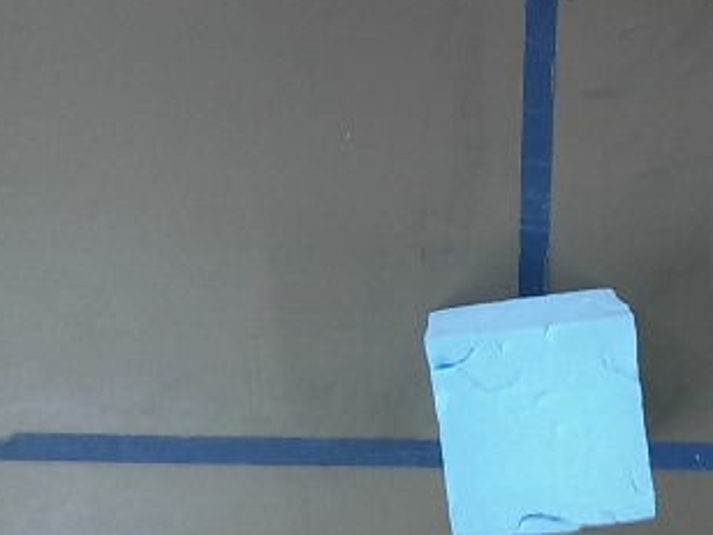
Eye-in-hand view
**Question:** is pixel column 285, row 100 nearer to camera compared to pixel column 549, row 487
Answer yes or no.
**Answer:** No.

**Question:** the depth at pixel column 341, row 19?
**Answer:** 0.345 metres.

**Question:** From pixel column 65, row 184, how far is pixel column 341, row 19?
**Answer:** 0.102 metres.

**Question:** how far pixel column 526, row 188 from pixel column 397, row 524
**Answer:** 0.122 metres.

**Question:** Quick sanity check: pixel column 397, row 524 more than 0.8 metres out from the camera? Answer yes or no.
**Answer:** No.

